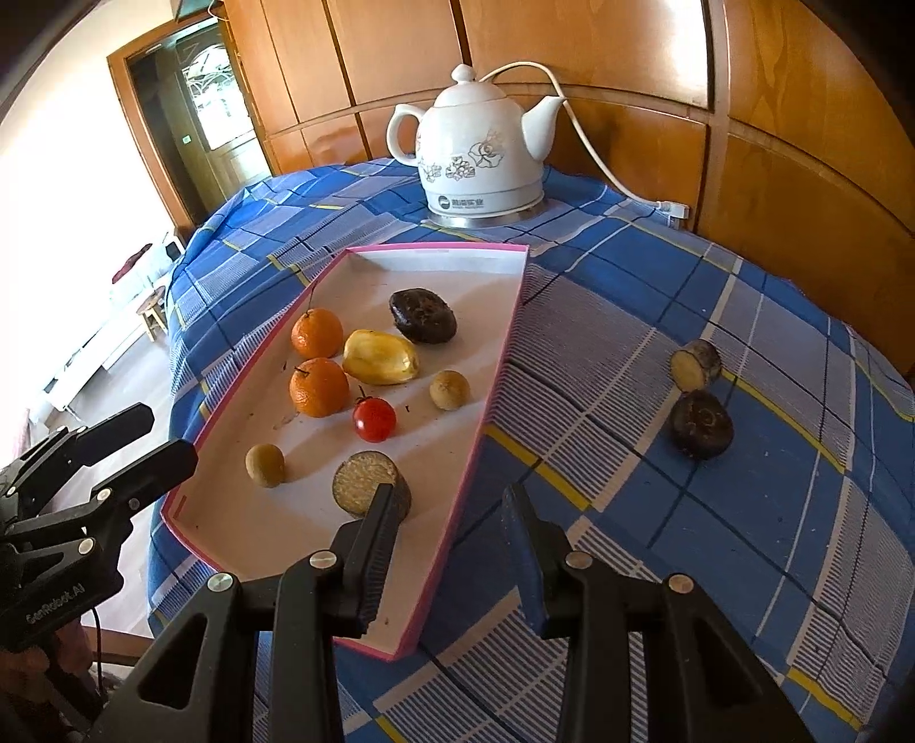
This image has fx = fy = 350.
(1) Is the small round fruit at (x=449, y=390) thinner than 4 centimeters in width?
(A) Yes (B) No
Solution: A
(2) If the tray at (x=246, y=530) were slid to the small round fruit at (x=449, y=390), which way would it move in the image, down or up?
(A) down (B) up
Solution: B
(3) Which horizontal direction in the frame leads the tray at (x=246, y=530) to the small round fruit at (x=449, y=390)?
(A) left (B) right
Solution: B
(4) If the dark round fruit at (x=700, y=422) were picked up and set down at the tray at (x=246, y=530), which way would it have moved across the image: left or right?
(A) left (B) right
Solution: A
